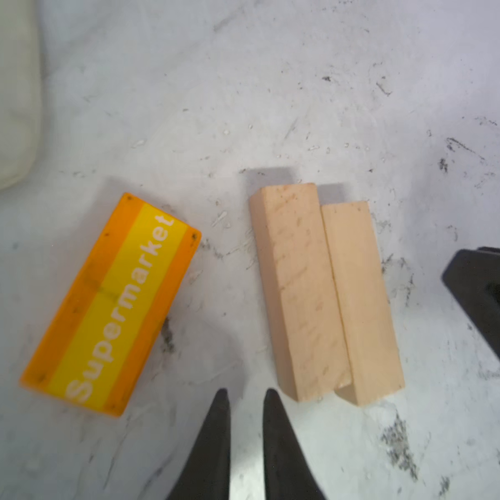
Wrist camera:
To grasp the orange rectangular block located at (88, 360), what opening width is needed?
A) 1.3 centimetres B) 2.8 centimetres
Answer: B)
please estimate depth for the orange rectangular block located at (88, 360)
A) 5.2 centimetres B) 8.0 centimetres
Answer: B)
